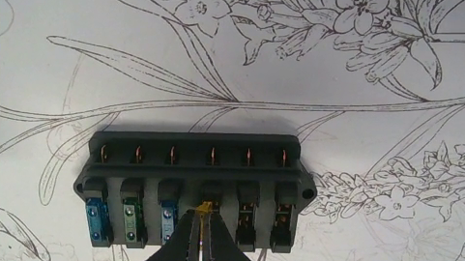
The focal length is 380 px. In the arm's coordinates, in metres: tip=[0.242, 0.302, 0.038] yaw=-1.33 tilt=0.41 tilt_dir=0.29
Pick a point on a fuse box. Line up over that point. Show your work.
Fuse box: at (194, 175)
Where the gripper would land: (192, 206)
Offset right in the image ≈ 0.001 m
Offset up in the image ≈ 0.013 m
Image right, in the arm's axes = (cos(yaw), sin(yaw)) = (cos(-1.33), sin(-1.33)) = (0.238, -0.971)
Image up, in the arm's axes = (-sin(yaw), cos(yaw)) = (0.971, 0.238)
Move = offset right × image right + offset up × image up = 0.001 × (0.238, -0.971) + 0.013 × (0.971, 0.238) = (0.013, 0.002) m
New position = tip + move = (0.242, 0.302) + (0.013, 0.002) = (0.255, 0.304) m
Distance to move = √(0.013² + 0.002²) = 0.013 m
Lined up already (within 0.02 m)? 0.013 < 0.02, so yes
